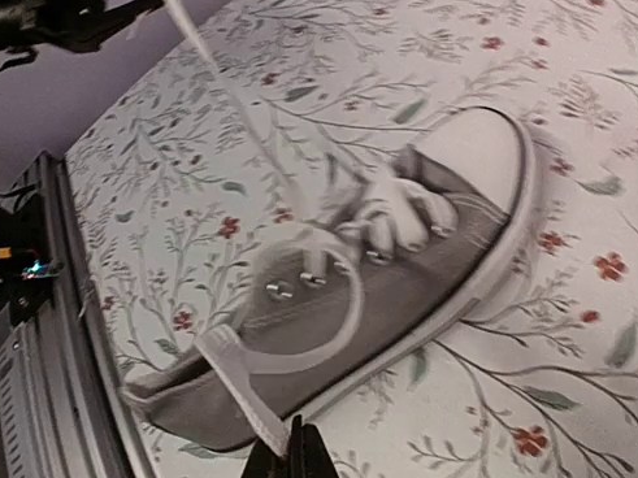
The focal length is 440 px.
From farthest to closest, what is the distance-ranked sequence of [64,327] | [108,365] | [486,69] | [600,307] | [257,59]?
1. [257,59]
2. [64,327]
3. [108,365]
4. [486,69]
5. [600,307]

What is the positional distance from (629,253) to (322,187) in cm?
20.1

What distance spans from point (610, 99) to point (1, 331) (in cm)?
59.8

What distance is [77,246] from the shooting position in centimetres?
41.8

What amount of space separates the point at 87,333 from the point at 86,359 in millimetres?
25

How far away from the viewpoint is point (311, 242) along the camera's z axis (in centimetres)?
19.8

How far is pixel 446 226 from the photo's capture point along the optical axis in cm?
20.0

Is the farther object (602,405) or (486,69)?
(486,69)

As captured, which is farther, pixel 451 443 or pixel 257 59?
pixel 257 59

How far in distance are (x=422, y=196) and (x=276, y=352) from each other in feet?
0.324

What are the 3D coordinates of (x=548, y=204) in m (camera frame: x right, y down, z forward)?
(0.131, -0.018, 0.228)

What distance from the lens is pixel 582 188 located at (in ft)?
0.729

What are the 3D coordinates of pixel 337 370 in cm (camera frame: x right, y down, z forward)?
(0.9, 6.4, 20.9)

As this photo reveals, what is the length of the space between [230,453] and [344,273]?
0.423ft

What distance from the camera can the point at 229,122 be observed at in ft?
1.291

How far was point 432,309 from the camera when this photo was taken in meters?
0.204

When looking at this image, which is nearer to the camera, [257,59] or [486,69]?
[486,69]

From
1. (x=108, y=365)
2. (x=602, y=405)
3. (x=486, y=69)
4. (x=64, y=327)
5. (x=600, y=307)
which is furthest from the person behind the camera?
(x=64, y=327)

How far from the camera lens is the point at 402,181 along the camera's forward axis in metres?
0.206

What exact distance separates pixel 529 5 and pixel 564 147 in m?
0.155

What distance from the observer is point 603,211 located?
0.693 ft

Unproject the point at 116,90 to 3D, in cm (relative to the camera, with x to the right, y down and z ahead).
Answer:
(-30.9, -22.7, 60.3)

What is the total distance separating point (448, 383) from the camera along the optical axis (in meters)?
0.208
